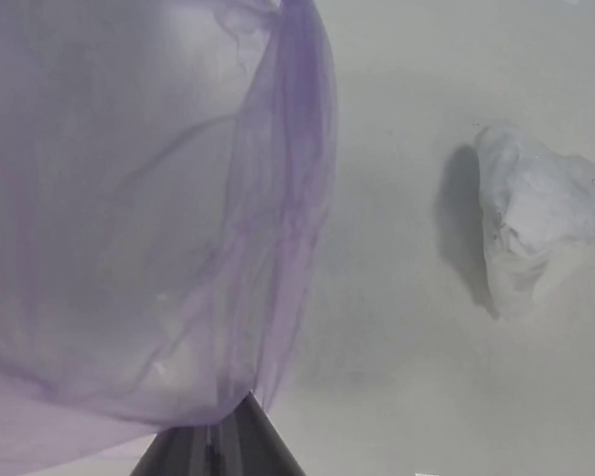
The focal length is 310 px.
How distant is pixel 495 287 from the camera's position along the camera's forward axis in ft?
0.533

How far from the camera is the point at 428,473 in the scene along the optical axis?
0.152 meters

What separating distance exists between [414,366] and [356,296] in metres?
0.055

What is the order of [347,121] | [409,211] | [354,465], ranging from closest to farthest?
1. [354,465]
2. [409,211]
3. [347,121]

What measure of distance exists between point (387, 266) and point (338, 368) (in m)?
0.071

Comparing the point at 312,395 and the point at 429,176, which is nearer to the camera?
the point at 312,395

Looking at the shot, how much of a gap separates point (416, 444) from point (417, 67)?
11.82 inches

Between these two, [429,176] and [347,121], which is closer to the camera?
[429,176]

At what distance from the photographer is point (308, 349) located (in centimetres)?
19.3

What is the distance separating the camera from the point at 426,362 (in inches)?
7.04

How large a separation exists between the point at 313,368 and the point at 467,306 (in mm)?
102

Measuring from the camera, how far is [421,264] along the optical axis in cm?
20.3

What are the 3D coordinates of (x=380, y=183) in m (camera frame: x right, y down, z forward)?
(0.062, -0.040, 0.232)

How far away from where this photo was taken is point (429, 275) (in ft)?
0.655

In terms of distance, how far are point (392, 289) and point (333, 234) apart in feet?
0.177

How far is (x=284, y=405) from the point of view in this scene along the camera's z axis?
18.0cm

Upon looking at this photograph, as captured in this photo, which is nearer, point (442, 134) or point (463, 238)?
point (463, 238)

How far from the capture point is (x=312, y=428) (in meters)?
0.173

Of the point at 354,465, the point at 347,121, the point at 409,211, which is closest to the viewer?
the point at 354,465

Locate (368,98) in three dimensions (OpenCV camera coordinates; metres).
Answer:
(0.066, -0.122, 0.269)

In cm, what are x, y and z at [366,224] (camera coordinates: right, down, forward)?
(4.8, -1.0, 22.2)

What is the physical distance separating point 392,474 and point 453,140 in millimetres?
230

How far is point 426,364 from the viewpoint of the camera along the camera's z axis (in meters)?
0.178
